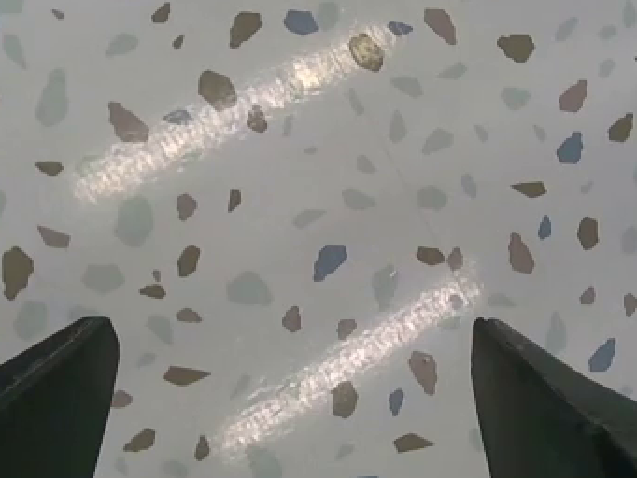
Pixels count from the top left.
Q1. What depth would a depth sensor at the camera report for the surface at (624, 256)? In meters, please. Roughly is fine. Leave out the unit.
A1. 0.36

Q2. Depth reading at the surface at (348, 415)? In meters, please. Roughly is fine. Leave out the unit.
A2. 0.32

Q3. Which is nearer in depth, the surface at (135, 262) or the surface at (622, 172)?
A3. surface at (135, 262)

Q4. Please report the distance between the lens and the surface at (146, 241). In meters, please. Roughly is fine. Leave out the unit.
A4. 0.30

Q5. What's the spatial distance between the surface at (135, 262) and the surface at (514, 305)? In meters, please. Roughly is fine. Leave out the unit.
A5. 0.17

